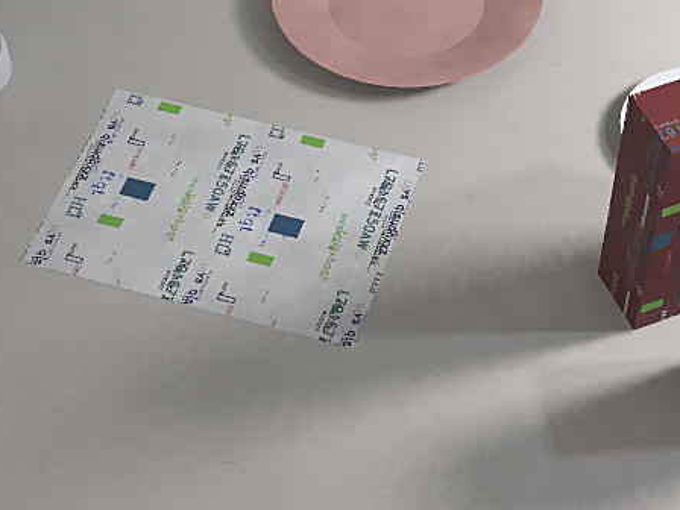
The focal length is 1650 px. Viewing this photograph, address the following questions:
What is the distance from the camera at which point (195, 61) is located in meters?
1.542

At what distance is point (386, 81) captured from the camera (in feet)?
4.907

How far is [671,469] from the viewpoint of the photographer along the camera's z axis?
1.271 metres

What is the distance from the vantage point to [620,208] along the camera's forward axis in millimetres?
1294

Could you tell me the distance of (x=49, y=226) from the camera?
1.423m

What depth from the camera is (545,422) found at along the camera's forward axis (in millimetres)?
1297

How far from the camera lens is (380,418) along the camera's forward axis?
130.2 centimetres

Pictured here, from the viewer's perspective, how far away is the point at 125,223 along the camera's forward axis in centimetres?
142.4

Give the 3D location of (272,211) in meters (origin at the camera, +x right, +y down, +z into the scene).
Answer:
(-0.058, -0.037, 1.430)

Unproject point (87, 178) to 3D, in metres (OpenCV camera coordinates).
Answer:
(-0.224, -0.068, 1.456)

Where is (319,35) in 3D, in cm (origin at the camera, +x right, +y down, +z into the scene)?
(-1.9, -20.5, 154.4)

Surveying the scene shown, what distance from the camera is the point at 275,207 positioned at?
1433 millimetres
